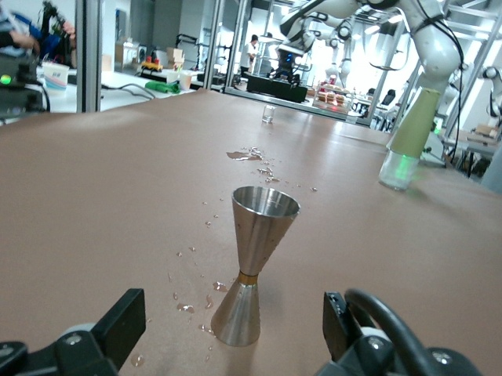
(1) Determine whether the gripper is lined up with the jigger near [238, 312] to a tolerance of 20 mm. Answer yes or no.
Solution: no
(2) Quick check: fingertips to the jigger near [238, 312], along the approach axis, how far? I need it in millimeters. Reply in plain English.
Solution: Ignoring sideways offset, the jigger near [238, 312] is ahead of the fingertips along the gripper's axis by 70 mm.
